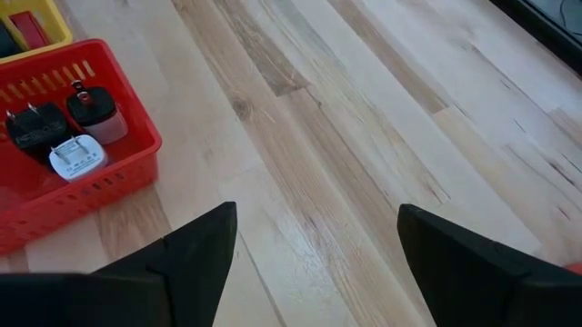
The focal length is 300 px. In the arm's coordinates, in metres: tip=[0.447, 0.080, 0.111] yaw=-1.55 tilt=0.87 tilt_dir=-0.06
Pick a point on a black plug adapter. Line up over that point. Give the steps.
Black plug adapter: at (39, 128)
Spot straight below the gripper: (290, 271)
Gap right in the image ≈ -0.176 m
Gap up in the image ≈ 0.081 m
Image right, in the arm's axes = (cos(yaw), sin(yaw)) = (cos(-1.55), sin(-1.55)) = (0.021, -1.000)
Image up, in the arm's axes = (-sin(yaw), cos(yaw)) = (1.000, 0.021)
Move = gap right × image right + gap up × image up = -0.176 × (0.021, -1.000) + 0.081 × (1.000, 0.021) = (0.077, 0.178) m
Target = tip + move = (0.447, 0.080) + (0.077, 0.178) = (0.524, 0.258) m
Length of the move = √(0.077² + 0.178²) = 0.194 m
Lined up to begin with (within 0.02 m)? 0.194 ≥ 0.02, so no
